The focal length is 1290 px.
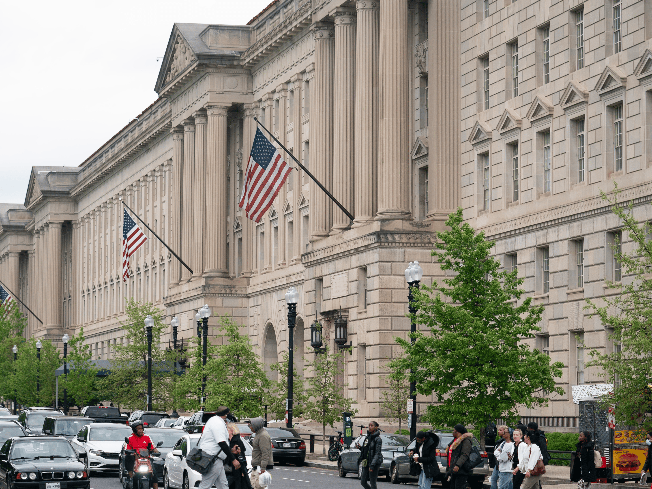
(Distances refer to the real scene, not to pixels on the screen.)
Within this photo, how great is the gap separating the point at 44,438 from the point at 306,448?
1066 inches

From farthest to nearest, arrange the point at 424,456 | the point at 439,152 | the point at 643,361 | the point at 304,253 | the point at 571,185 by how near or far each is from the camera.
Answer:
the point at 304,253, the point at 439,152, the point at 571,185, the point at 643,361, the point at 424,456

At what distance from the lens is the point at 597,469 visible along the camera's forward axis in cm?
3082

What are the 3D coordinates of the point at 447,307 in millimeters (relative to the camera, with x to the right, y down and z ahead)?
(3900, 2002, 41548)

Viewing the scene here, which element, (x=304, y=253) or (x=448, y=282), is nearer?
(x=448, y=282)

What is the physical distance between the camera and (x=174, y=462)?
33.8 meters

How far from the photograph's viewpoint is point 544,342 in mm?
50945

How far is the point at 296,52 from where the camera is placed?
76.5 m

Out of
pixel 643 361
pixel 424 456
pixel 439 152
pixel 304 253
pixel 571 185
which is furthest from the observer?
pixel 304 253

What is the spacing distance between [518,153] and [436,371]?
49.2 feet

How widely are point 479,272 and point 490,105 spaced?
51.4ft

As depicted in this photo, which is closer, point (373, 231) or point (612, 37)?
point (612, 37)

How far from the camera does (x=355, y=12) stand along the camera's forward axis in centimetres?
6487

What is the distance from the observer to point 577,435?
44410 mm

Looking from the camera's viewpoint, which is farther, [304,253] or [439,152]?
[304,253]

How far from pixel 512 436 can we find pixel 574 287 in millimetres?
20066

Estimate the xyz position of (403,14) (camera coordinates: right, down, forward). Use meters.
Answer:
(3.58, -10.58, 59.60)

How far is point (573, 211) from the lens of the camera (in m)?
48.2

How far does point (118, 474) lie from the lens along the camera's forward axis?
41.0 meters

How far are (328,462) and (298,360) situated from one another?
23.4 m

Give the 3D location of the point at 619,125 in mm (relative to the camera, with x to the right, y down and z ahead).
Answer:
(10530, -4274, 46687)

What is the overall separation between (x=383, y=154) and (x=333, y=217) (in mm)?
7205

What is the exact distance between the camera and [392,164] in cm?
5956
